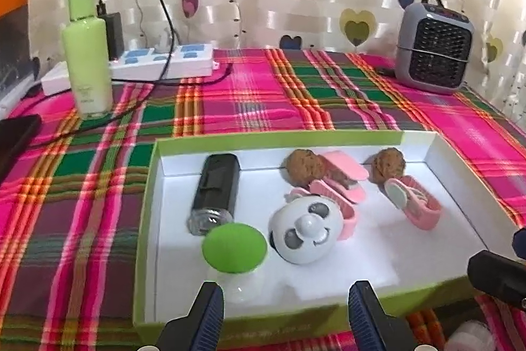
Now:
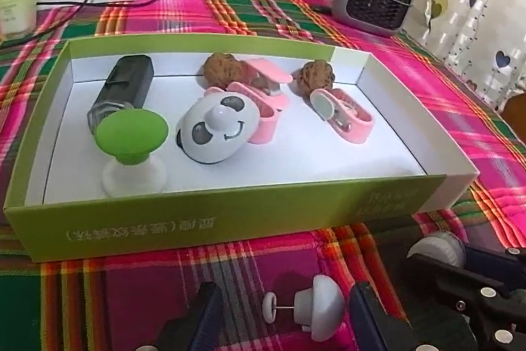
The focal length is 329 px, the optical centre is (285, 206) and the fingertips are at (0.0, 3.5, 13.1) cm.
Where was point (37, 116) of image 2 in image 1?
[145, 224]
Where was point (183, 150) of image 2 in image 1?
[276, 251]
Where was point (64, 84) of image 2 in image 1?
[158, 183]
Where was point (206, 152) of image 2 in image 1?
[298, 255]
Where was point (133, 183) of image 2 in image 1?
[234, 287]
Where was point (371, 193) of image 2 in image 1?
[440, 290]
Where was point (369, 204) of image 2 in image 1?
[438, 297]
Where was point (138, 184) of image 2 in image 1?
[239, 288]
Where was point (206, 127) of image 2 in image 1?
[297, 234]
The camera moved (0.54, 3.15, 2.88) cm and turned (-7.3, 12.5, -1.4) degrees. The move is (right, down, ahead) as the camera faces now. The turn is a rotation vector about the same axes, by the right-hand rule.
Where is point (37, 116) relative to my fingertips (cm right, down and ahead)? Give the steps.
Match in image 1: (145, 224)
Lens distortion: too large to triangulate
Estimated depth ≈ 11.8 cm
Right of the camera ≈ -11.6 cm
Down from the camera ≈ -4.2 cm
From the fingertips = (right, down, depth) - fingertips = (-11.6, -4.2, 11.8) - (0.0, 3.5, 13.1) = (-11.6, -7.7, -1.3) cm
Between the fingers? no
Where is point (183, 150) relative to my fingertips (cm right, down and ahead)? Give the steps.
Match in image 1: (276, 251)
Lens distortion: small
With the camera's turn undone = (276, 251) rotated by (7.3, -12.5, 1.4) degrees = (202, 208)
Shift in y = 208 - 150 = 58 px
Pixels from centre = 208 - 206 = 2 px
Depth = (focal length × move down - pixels from centre × move ahead) / shift = (329 × 3.15 - 2 × 2.88) / 58 = (1036.35 - 5.76) / 58 = 1030.59 / 58 = 17.8 cm
Right of the camera ≈ -5.8 cm
Down from the camera ≈ -3.1 cm
From the fingertips = (right, down, depth) - fingertips = (-5.8, -3.1, 17.8) - (0.0, 3.5, 13.1) = (-5.8, -6.6, 4.7) cm
Between the fingers? no
